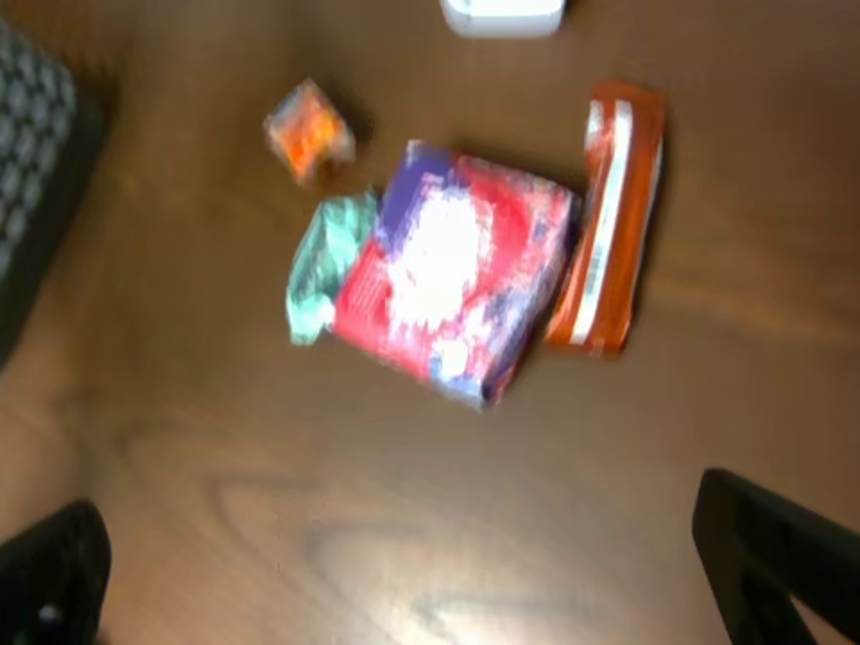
Taken left-right from the claw, the package located at column 590, row 321 is located 119 millimetres right.
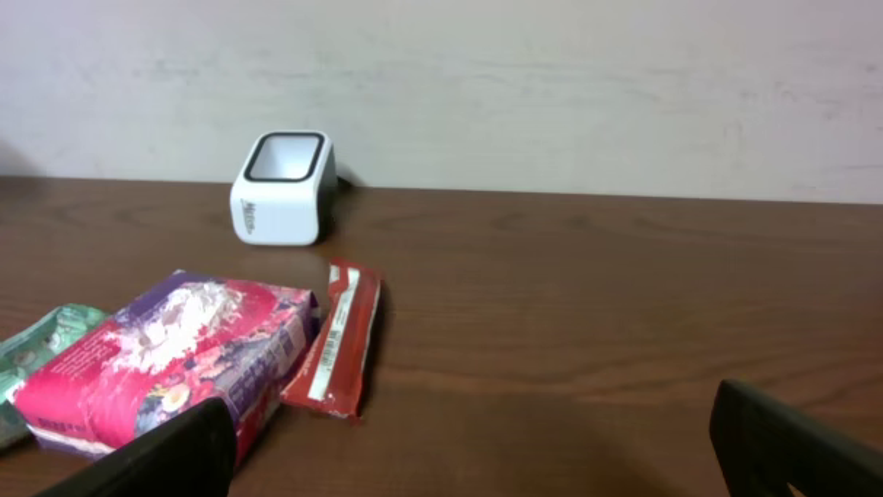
Taken left-right from the claw, the package located at column 209, row 337 is located 152 millimetres left.
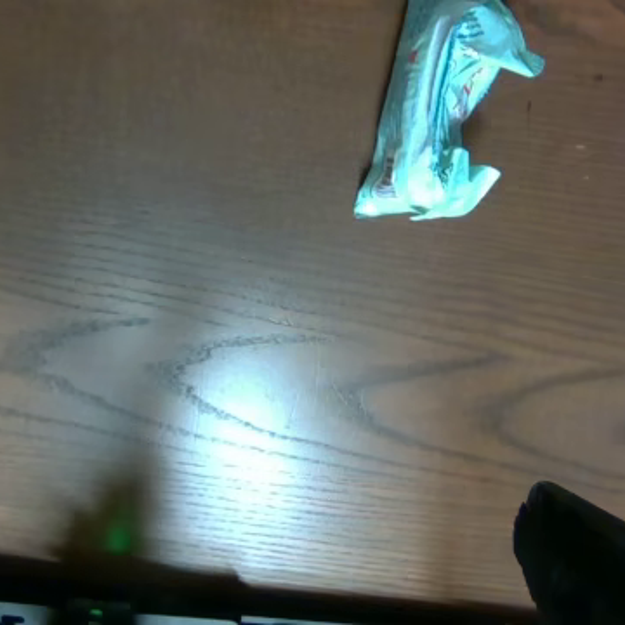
Taken left-right from the claw, the teal packet is located 96 millimetres right.
